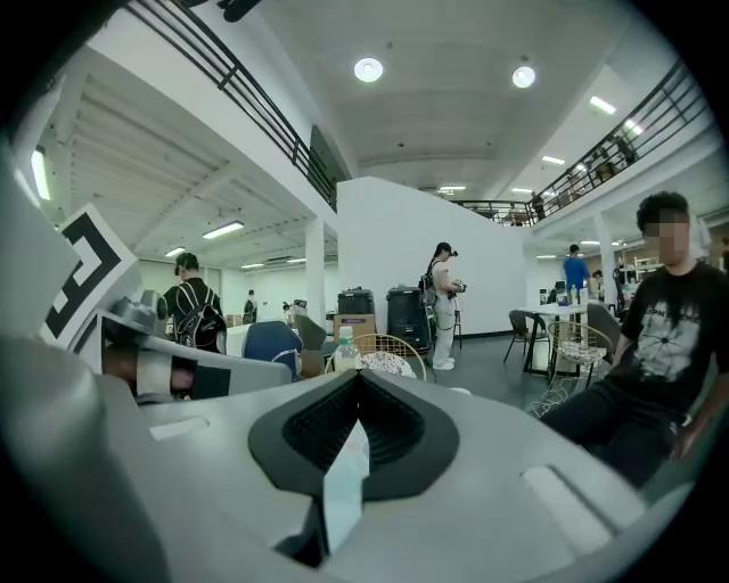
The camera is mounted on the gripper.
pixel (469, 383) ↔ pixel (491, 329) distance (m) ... 1.78
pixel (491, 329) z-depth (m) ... 2.72
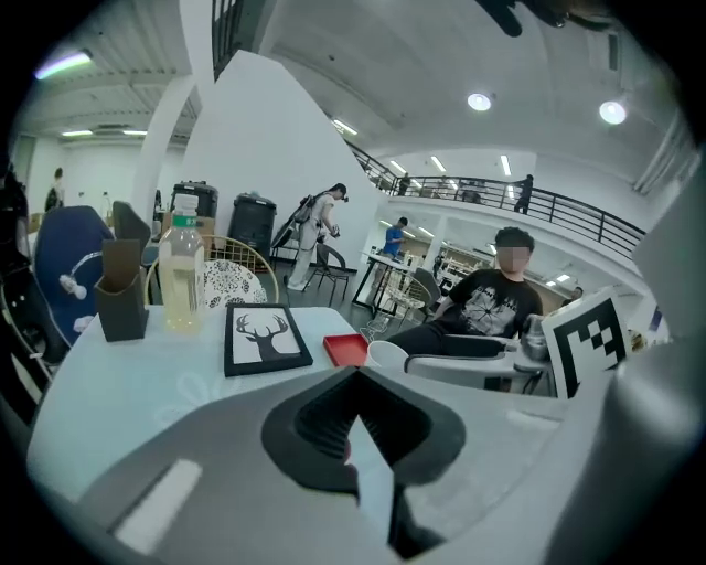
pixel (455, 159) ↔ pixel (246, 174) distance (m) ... 5.12
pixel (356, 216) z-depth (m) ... 3.52
